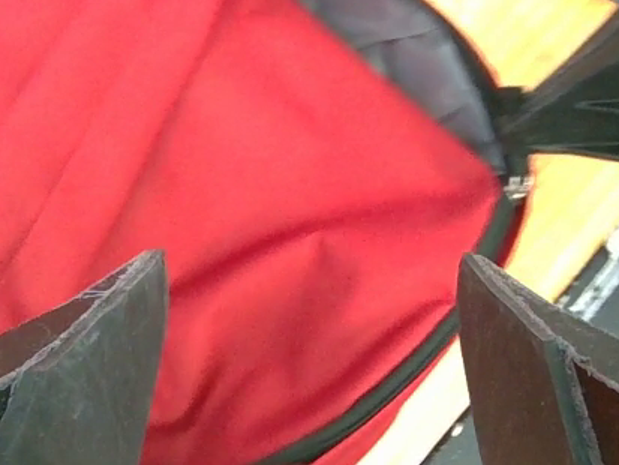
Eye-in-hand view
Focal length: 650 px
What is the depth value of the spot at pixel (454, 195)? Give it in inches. About 12 in
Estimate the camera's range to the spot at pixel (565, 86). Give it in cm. About 25 cm
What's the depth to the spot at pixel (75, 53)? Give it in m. About 0.26 m
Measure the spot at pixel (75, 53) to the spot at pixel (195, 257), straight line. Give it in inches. About 4 in
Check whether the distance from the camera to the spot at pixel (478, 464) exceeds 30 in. No
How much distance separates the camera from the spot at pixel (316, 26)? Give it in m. About 0.34 m
